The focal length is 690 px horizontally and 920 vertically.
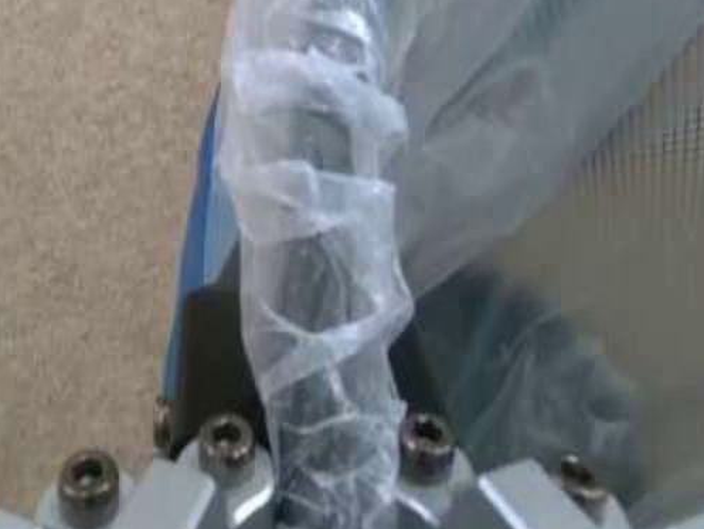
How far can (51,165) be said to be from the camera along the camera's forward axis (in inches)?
12.98

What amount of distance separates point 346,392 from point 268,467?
0.047 feet

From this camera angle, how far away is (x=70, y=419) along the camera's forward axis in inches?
11.71

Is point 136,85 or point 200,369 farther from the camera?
point 136,85

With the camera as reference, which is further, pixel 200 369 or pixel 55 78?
pixel 55 78

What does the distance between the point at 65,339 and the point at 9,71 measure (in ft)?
0.377

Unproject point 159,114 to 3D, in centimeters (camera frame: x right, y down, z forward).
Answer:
(-9.9, -5.8, 34.6)

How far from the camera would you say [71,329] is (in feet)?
1.021

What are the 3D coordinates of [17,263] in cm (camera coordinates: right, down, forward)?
(-16.3, -0.1, 31.5)

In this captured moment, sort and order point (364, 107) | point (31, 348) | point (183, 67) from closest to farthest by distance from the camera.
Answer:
point (364, 107), point (31, 348), point (183, 67)

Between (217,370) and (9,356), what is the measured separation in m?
0.232

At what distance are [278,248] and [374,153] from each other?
1.8 centimetres

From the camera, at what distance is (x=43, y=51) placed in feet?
1.119

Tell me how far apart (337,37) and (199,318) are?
0.150 feet

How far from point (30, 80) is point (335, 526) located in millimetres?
304

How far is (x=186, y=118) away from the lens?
34.8 centimetres

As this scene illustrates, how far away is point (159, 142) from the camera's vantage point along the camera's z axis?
0.343m

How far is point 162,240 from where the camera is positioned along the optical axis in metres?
0.330

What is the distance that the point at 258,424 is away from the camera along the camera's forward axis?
10.8 cm

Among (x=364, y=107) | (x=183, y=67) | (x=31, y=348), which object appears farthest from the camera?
(x=183, y=67)

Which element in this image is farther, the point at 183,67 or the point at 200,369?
the point at 183,67

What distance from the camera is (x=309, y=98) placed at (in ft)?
0.341

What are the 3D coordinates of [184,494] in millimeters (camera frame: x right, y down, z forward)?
(-21, 22, 84)
